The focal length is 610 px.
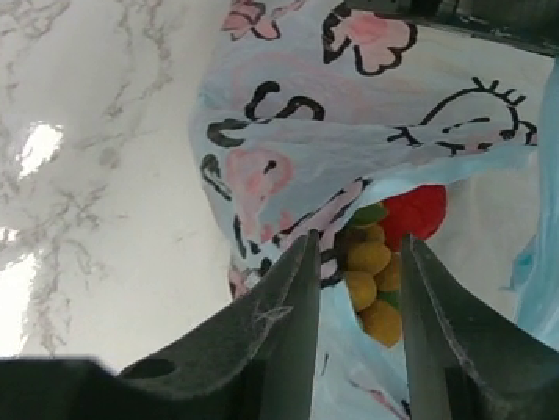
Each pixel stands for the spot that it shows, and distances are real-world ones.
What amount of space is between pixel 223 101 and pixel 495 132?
130 millimetres

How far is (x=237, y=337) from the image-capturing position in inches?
3.52

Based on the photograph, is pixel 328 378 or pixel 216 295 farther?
pixel 216 295

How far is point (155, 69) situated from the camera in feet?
1.333

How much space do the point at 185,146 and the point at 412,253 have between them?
300 mm

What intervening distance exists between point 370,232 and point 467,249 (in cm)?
10.3

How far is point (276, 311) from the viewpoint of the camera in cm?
10.0

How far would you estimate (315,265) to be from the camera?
0.131 meters

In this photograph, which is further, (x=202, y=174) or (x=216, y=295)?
(x=216, y=295)

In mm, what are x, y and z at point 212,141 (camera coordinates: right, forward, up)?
(-31, 290, 32)

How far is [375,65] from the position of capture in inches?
10.32

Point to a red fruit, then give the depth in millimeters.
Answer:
[418, 212], 377 millimeters

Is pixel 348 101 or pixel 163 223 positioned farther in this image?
pixel 163 223

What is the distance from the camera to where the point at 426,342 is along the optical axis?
92 mm

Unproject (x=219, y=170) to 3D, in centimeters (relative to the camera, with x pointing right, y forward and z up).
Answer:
(-2.7, 28.6, 1.9)

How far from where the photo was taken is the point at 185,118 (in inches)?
16.14

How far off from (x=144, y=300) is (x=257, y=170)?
0.181m

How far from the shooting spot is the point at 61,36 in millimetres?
399
